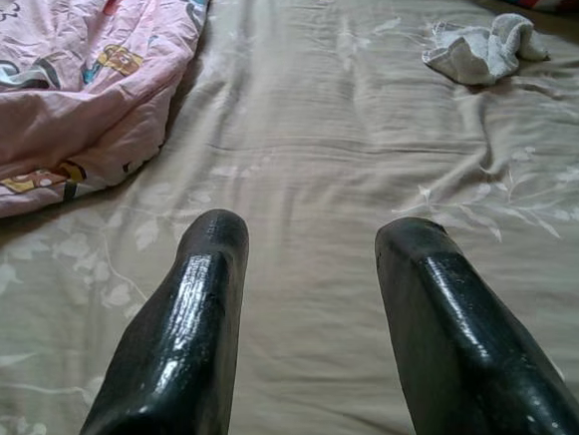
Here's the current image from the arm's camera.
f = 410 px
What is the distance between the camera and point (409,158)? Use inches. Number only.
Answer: 18.4
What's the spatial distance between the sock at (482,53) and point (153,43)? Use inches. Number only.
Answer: 18.8
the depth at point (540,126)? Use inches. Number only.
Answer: 20.4
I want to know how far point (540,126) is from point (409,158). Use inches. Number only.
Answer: 7.8
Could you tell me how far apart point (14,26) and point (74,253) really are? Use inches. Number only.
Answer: 18.0
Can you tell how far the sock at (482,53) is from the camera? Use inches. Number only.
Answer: 23.1
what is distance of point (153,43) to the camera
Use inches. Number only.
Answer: 21.8
